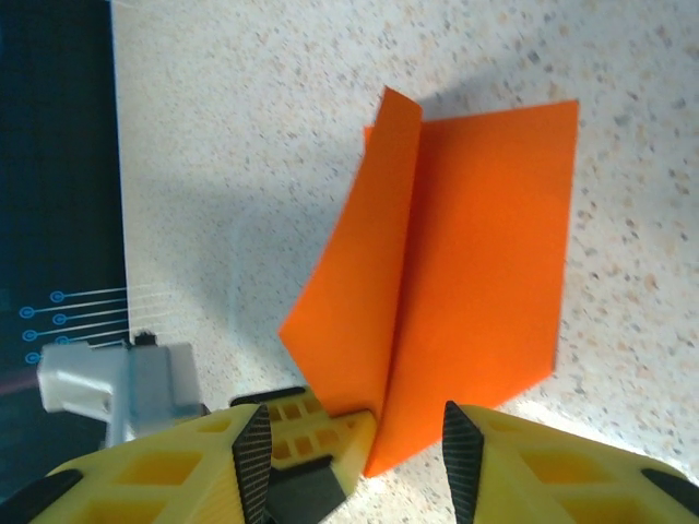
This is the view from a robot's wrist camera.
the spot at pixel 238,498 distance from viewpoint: 2.8in
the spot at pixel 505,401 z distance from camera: 6.9in
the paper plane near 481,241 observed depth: 7.0in
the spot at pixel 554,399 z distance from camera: 6.3in
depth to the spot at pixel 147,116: 19.6in
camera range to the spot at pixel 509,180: 6.5in
